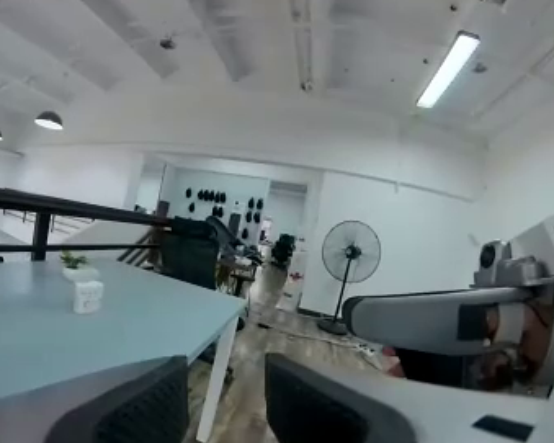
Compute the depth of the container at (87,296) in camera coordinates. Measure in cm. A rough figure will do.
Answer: approx. 46 centimeters
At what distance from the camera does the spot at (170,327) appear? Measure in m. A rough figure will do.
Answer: approx. 0.56 meters
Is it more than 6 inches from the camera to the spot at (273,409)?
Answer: no
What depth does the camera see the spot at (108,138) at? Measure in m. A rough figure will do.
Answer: approx. 4.05 meters
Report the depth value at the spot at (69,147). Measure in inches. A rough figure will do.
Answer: approx. 161 inches
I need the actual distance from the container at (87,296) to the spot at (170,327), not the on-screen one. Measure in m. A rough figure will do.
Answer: approx. 0.23 meters
